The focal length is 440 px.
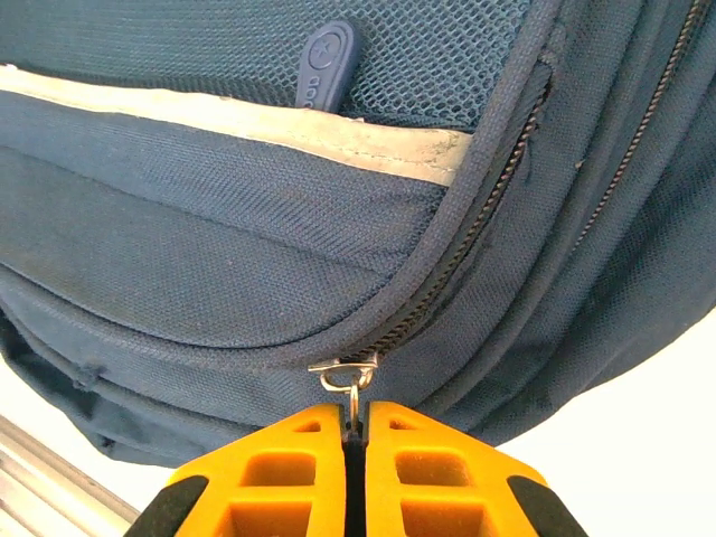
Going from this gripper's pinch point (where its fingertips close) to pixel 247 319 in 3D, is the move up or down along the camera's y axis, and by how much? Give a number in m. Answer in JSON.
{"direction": "up", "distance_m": 0.022}

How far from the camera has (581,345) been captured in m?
0.130

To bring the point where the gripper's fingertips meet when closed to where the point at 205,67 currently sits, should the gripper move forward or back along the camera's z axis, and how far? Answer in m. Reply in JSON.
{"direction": "forward", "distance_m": 0.028}

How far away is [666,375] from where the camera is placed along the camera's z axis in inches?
6.35

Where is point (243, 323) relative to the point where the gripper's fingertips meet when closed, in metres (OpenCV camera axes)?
(-0.025, -0.021, 0.003)

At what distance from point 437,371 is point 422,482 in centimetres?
3.9

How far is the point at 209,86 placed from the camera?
0.119 meters

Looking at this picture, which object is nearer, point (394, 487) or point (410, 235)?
point (394, 487)

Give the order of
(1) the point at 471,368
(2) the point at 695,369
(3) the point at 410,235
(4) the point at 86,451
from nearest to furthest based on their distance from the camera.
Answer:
(3) the point at 410,235 → (1) the point at 471,368 → (2) the point at 695,369 → (4) the point at 86,451

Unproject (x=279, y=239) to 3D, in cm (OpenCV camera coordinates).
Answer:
(-1.7, -0.6, 9.8)

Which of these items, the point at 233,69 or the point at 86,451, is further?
the point at 86,451

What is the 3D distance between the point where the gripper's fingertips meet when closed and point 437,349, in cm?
2.6

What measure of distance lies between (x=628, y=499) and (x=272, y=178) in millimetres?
179

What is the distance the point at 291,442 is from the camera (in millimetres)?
73

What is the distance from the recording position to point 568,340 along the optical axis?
13.2 centimetres

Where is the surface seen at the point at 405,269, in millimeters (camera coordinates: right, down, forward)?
(10, 1, 86)

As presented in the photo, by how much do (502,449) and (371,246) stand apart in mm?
138

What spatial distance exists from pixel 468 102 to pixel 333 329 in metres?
0.051

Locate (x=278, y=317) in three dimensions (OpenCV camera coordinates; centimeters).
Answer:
(-1.6, 1.1, 9.3)

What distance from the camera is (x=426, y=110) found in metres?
0.087

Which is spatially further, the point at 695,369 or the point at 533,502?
the point at 695,369

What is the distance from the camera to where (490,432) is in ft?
0.449

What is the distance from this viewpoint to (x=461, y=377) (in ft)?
0.372

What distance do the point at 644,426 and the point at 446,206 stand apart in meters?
0.143

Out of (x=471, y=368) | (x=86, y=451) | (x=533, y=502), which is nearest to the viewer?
(x=533, y=502)

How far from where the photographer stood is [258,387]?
0.114 m

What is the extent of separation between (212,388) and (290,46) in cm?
9.2
